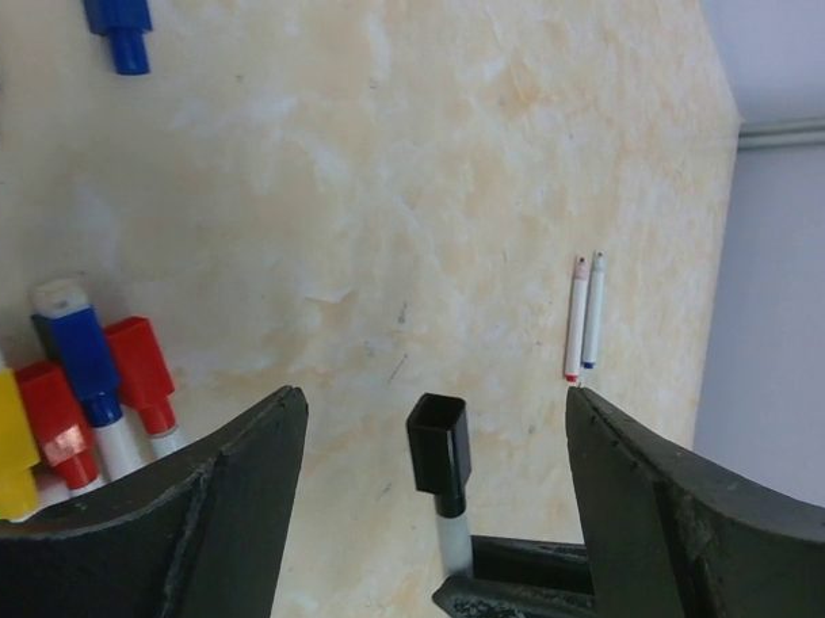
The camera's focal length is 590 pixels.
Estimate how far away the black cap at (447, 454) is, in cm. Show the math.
Physical size ≈ 1.4 cm
Opposite edges: (412, 458), (469, 452)
Apparent size = sqrt((469 - 412)^2 + (458 - 452)^2) = 57 px
Depth = focal length * physical size / apparent size = 590 * 1.4 / 57 = 14.5 cm
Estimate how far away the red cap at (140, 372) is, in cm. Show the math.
Physical size ≈ 3.5 cm
Opposite edges: (123, 319), (160, 432)
Apparent size = sqrt((160 - 123)^2 + (432 - 319)^2) = 119 px
Depth = focal length * physical size / apparent size = 590 * 3.5 / 119 = 17.4 cm
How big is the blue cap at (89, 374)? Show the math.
Physical size ≈ 3.2 cm
Opposite edges: (64, 316), (110, 423)
Apparent size = sqrt((110 - 64)^2 + (423 - 316)^2) = 116 px
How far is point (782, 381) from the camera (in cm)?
74.2
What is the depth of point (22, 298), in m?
0.148
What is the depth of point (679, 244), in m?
0.597
